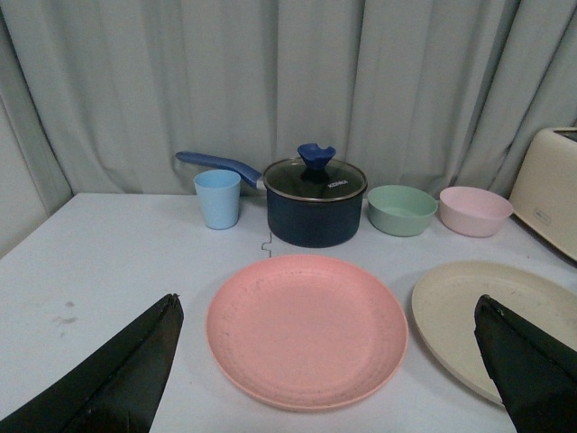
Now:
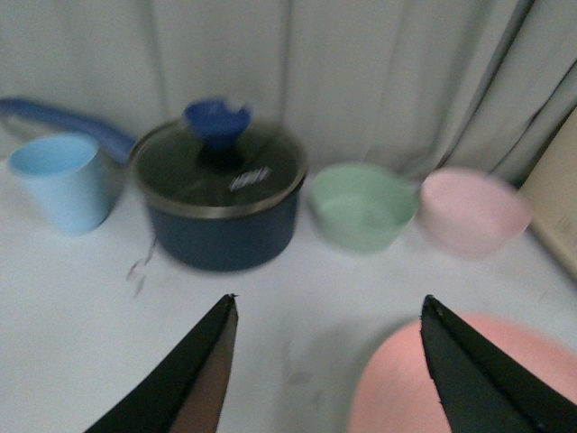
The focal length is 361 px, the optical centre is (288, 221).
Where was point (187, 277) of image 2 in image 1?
[297, 249]
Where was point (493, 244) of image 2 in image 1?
[490, 225]
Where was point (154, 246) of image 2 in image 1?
[271, 236]
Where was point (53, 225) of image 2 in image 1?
[207, 225]
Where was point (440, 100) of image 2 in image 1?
[445, 141]
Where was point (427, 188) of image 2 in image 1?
[444, 197]
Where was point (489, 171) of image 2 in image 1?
[486, 188]
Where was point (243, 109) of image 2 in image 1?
[330, 147]
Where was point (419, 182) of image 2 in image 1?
[438, 194]
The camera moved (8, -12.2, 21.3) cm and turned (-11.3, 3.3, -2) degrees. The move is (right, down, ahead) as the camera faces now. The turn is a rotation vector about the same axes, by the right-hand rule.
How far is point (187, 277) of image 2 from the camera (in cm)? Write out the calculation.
Match in image 1: (297, 249)
Lens distortion: small
Without the rotation = (297, 249) rotated by (11.3, -3.3, 2) degrees = (276, 177)
Shift in y = 177 - 277 = -100 px
Pixels from centre = 177 - 221 = -44 px
Depth = (focal length * move down - pixels from centre * move ahead) / shift = (361 * (-12.2) - (-44) * 21.3) / (-100) = (-4404.2 - (-937.2)) / (-100) = -3467 / (-100) = 34.7 cm
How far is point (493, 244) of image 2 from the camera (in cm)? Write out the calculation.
Match in image 1: (490, 225)
Lens distortion: small
Without the rotation = (490, 225) rotated by (11.3, -3.3, 2) degrees = (467, 161)
Shift in y = 161 - 244 = -83 px
Pixels from centre = 161 - 221 = -60 px
Depth = (focal length * move down - pixels from centre * move ahead) / shift = (361 * (-12.2) - (-60) * 21.3) / (-83) = (-4404.2 - (-1278)) / (-83) = -3126.2 / (-83) = 37.7 cm
